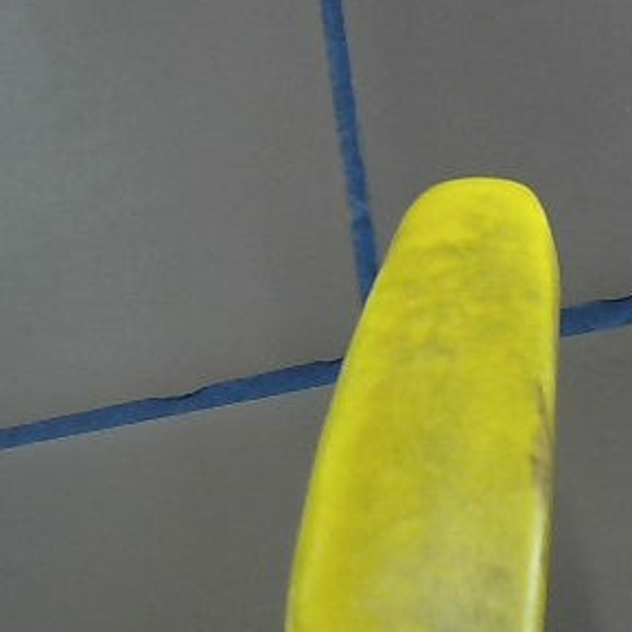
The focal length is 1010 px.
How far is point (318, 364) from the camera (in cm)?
40.1
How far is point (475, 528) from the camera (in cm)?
13.0
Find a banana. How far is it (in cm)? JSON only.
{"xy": [416, 591], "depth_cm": 12.6}
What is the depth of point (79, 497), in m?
0.462
